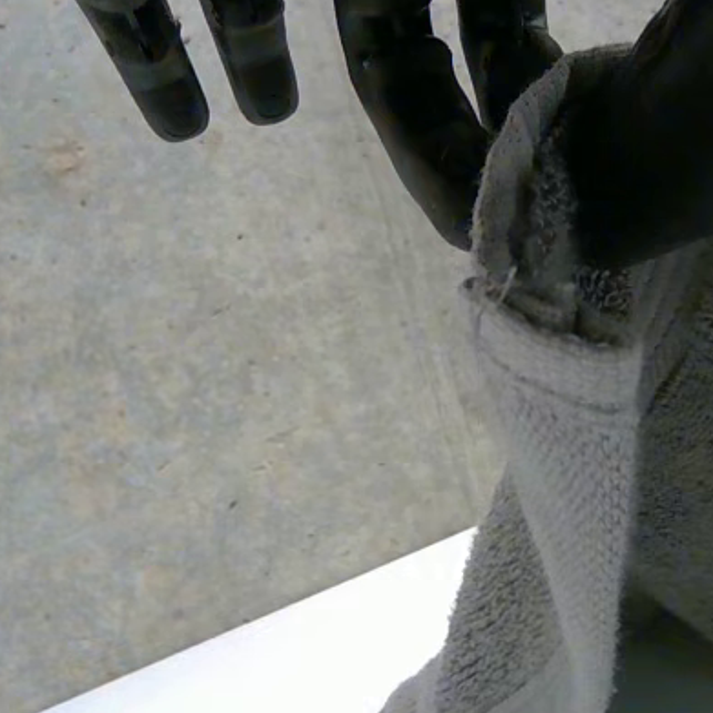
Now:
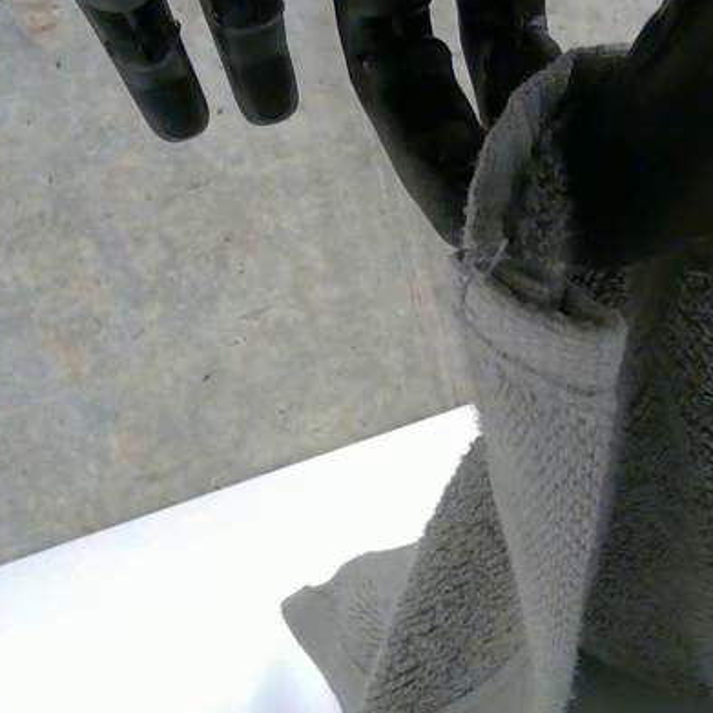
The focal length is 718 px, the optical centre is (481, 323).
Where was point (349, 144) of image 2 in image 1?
[368, 260]
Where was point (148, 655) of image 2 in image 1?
out of view
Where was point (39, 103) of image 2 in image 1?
[64, 241]
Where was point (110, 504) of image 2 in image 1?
[136, 645]
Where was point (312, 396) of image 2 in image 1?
[341, 517]
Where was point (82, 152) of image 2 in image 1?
[107, 286]
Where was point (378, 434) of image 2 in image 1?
[410, 553]
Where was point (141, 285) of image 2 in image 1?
[165, 415]
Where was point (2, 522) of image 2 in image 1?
[24, 672]
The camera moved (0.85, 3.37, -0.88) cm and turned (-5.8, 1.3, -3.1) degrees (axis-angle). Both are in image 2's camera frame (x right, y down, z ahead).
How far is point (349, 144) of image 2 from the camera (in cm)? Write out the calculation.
Same point in image 1: (368, 260)
Lens distortion: small
With the camera's turn undone = (368, 260) rotated by (5.8, -1.3, 3.1) degrees = (355, 179)
Shift in y = 179 - 144 = 35 px
Pixels from centre = 179 - 323 = -144 px
Depth = (focal length * move down - pixels from centre * move ahead) / shift = (718 * 3.37 - (-144) * (-0.88)) / 35 = (2419.66 - 126.72) / 35 = 2292.94 / 35 = 65.5 cm
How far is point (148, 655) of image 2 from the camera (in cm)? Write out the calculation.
Same point in image 1: out of view, so can't triangulate
Depth ~ 39.4 cm
